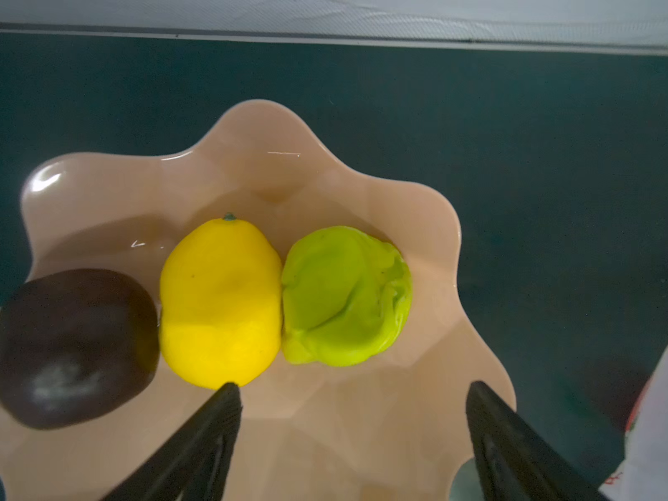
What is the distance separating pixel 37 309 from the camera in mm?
117

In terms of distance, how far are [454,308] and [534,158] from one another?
0.473 feet

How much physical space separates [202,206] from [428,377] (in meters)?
0.158

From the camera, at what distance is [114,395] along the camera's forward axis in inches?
5.18

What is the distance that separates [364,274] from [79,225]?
14.0 centimetres

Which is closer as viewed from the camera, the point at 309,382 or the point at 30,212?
the point at 30,212

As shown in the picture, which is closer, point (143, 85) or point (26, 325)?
point (26, 325)

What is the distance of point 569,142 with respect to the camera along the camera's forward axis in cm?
20.7

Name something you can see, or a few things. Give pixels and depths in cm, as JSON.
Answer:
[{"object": "lemon", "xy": [221, 303], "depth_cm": 13.3}, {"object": "dark fruit", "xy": [69, 347], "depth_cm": 11.9}]

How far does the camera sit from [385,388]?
7.07 inches

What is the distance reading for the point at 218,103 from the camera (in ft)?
0.655

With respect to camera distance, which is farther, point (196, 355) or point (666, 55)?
point (666, 55)

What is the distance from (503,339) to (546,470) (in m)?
0.165

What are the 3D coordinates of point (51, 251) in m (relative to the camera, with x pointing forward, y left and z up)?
(0.143, 0.133, 0.000)

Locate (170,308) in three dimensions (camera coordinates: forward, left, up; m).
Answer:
(0.133, 0.073, -0.024)

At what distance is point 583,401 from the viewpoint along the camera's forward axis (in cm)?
20.3

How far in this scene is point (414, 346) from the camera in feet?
0.551

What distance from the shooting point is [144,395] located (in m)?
0.179
